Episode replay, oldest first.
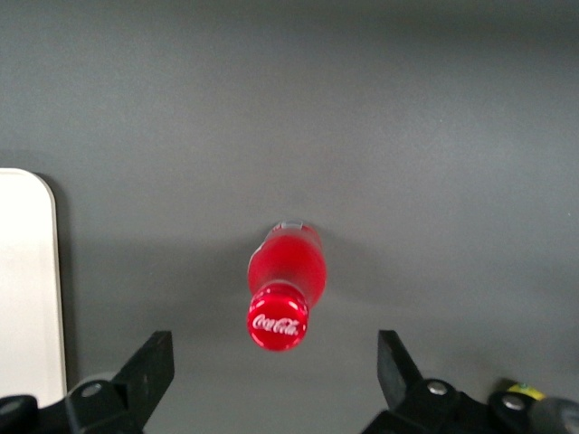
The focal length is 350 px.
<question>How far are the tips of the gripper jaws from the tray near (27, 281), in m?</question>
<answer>0.289 m.</answer>
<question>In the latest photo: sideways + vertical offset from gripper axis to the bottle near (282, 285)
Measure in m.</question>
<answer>Right by 0.005 m and up by 0.020 m.</answer>
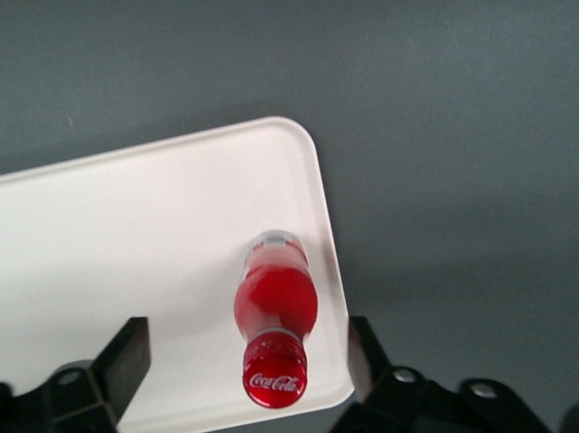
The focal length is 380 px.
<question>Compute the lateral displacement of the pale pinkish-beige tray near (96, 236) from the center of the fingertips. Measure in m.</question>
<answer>Left by 0.131 m.</answer>
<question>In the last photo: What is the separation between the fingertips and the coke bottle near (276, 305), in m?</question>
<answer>0.038 m.</answer>
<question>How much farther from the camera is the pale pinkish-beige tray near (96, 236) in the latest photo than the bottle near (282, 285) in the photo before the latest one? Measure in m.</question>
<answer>0.144 m.</answer>
